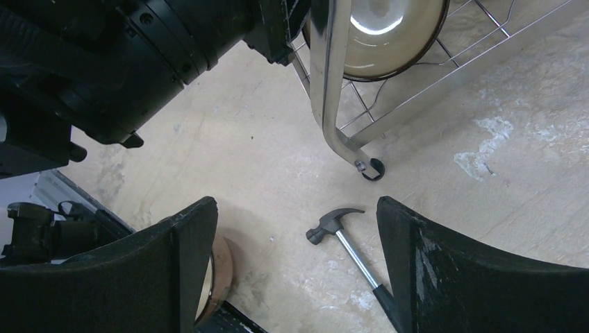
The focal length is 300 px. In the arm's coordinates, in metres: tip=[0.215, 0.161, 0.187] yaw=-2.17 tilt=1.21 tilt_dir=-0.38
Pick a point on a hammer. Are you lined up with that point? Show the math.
Hammer: at (330, 227)
Spot straight below the gripper: (389, 226)
Gap right in the picture ≈ -0.057 m
Gap up in the picture ≈ 0.001 m
Picture right, in the arm's axes = (cos(yaw), sin(yaw)) = (cos(-2.17), sin(-2.17)) = (-0.564, -0.826)
Picture up, in the arm's axes = (-sin(yaw), cos(yaw)) = (0.826, -0.564)
Move = gap right × picture right + gap up × picture up = -0.057 × (-0.564, -0.826) + 0.001 × (0.826, -0.564) = (0.033, 0.047) m
Goal = tip + move = (0.215, 0.161) + (0.033, 0.047) = (0.248, 0.208) m
Distance to move = √(0.033² + 0.047²) = 0.057 m
Lined up (within 0.02 m)? 0.057 ≥ 0.02, so no
